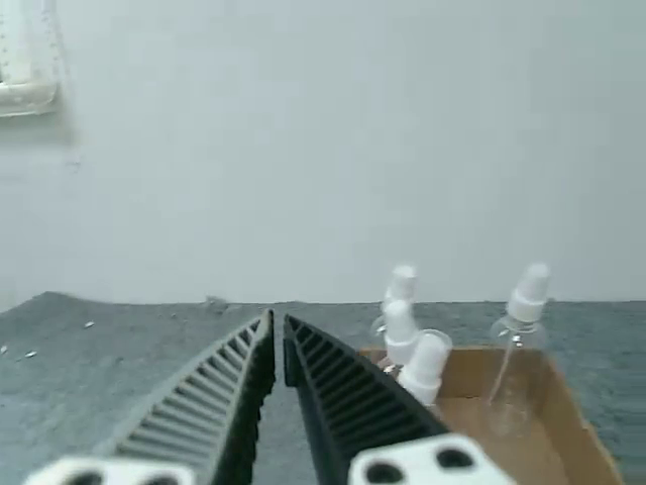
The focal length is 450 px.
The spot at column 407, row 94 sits 0.51 m from the camera.
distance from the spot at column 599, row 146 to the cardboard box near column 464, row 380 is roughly 0.29 m
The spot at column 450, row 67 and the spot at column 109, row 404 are 0.50 m apart.
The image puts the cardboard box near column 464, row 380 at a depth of 0.44 m.
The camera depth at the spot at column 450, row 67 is 0.48 m.
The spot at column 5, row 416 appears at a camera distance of 0.45 m.
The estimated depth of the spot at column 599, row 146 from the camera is 0.49 m.
